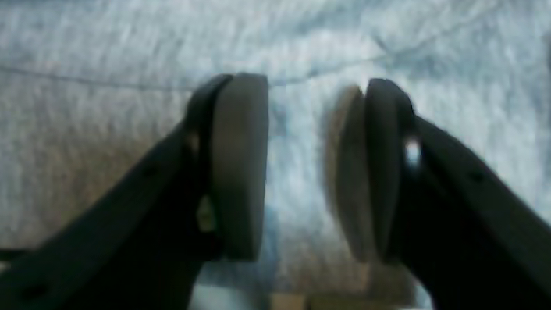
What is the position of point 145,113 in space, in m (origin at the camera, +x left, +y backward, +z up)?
(0.033, -0.112, 0.011)

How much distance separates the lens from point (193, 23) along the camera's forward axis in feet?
0.366

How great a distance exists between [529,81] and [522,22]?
0.054 feet

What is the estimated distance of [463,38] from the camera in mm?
110

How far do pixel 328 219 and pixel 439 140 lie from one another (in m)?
0.036

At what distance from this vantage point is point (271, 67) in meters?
0.111

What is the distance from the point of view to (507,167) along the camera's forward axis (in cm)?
11.1

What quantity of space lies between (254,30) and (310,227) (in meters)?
0.053

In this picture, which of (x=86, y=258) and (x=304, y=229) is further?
(x=304, y=229)

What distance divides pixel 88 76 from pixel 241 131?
0.049 m

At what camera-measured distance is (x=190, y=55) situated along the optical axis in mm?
111

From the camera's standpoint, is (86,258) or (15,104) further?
(15,104)

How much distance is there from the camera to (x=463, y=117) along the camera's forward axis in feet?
0.364

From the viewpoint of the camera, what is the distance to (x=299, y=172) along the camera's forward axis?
109 mm

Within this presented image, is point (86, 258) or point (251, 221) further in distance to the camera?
point (251, 221)

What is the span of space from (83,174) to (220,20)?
0.052 metres

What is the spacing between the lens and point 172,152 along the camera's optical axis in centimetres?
8.9

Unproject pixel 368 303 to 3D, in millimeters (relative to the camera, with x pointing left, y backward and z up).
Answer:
(-24, -111, -39)

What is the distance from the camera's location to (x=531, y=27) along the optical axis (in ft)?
0.362

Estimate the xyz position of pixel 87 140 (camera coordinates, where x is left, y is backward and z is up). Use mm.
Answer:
(47, -112, 4)

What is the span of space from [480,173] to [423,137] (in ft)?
0.046
